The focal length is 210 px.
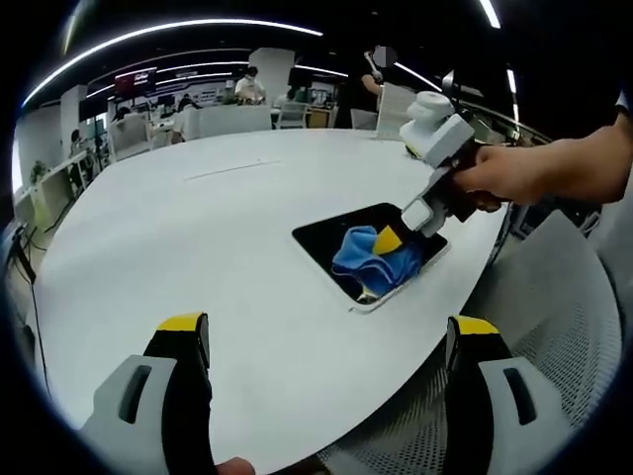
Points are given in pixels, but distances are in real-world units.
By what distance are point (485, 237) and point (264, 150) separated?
760 mm

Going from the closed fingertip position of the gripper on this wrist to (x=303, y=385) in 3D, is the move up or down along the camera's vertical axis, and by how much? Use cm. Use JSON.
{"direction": "down", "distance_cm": 8.1}

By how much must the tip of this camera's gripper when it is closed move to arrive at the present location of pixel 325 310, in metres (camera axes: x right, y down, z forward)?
(0.003, 0.030, 0.097)

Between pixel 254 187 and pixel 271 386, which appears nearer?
pixel 271 386

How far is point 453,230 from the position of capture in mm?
388

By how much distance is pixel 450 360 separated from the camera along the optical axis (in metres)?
0.075

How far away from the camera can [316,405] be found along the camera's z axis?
0.447 feet

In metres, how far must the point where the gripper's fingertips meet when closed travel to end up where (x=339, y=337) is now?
0.089

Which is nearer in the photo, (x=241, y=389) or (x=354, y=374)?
(x=241, y=389)

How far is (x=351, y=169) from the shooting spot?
0.621 meters

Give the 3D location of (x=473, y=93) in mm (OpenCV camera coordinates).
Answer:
(3527, -3427, 3162)

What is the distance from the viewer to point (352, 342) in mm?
191

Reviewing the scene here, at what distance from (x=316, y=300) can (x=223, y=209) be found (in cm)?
26.7

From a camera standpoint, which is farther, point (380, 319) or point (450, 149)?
point (380, 319)

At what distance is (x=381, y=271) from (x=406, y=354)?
10.4cm

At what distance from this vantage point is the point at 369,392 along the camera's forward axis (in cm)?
14.8

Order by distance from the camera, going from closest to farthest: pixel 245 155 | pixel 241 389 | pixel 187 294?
pixel 241 389 → pixel 187 294 → pixel 245 155

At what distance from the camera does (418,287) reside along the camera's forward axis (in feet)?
0.842

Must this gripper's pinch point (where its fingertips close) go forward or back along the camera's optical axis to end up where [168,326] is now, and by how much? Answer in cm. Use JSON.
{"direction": "back", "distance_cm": 4.7}

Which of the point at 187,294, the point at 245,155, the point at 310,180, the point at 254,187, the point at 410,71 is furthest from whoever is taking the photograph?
the point at 410,71

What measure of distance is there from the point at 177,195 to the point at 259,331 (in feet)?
1.366

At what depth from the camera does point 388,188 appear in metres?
0.523

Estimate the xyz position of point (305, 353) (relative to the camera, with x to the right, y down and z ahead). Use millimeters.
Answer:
(-20, 111, 177)

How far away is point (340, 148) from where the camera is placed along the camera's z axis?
32.62 inches

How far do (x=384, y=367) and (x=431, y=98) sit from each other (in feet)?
0.893

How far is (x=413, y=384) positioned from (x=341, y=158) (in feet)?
2.280

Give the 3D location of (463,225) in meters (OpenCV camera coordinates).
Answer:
(0.321, -0.028, 0.413)
